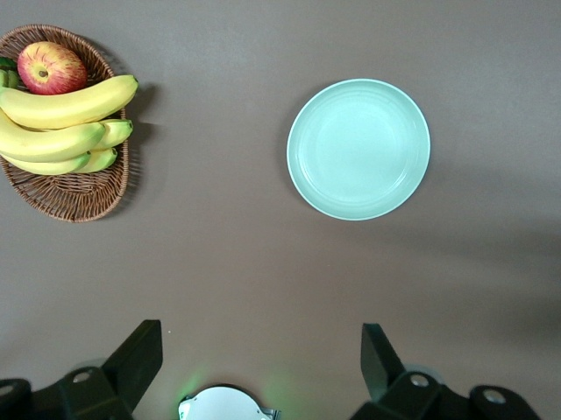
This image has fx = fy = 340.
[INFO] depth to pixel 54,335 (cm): 65
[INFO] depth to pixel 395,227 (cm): 53
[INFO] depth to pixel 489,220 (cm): 52
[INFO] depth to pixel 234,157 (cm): 52
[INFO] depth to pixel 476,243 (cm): 53
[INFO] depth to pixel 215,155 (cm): 52
